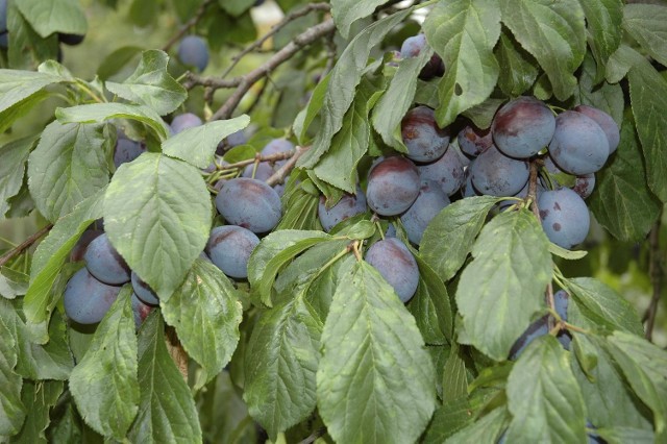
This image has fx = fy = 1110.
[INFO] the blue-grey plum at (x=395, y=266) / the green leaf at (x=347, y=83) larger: green leaf
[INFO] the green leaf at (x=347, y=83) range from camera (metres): 0.652
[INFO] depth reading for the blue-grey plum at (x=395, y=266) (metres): 0.622
